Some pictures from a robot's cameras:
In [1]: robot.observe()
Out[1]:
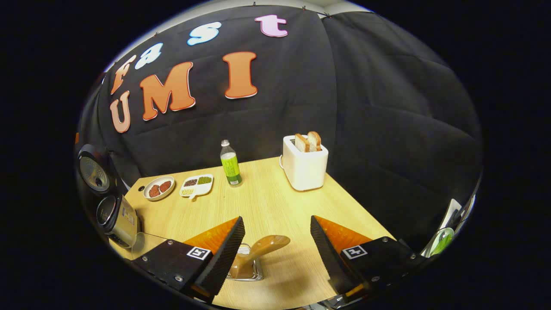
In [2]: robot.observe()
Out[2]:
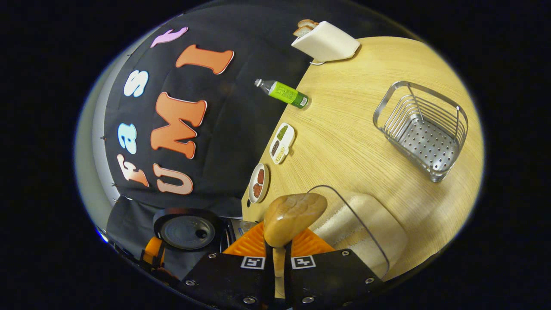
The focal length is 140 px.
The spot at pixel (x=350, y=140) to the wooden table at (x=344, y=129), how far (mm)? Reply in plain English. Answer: I'd say 37 millimeters.
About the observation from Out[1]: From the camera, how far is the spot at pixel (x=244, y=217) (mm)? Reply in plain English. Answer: About 378 millimeters from the camera.
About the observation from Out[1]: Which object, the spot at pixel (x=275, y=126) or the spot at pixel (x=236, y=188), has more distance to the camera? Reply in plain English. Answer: The more distant is the spot at pixel (x=275, y=126).
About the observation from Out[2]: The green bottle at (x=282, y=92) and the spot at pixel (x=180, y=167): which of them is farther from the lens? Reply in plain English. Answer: The spot at pixel (x=180, y=167), I'd say.
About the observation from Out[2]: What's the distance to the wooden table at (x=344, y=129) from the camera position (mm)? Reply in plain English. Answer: Depth: 281 millimeters.
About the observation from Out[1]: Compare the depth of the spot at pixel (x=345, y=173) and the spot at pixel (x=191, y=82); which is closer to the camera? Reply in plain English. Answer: The spot at pixel (x=191, y=82) is closer.
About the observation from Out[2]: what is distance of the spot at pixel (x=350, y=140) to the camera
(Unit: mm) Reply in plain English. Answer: 260 millimeters, roughly.
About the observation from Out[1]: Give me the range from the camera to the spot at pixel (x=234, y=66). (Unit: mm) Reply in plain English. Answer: Close to 526 millimeters.
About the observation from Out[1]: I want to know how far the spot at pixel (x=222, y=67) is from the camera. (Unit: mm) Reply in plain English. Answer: It's 515 millimeters away.
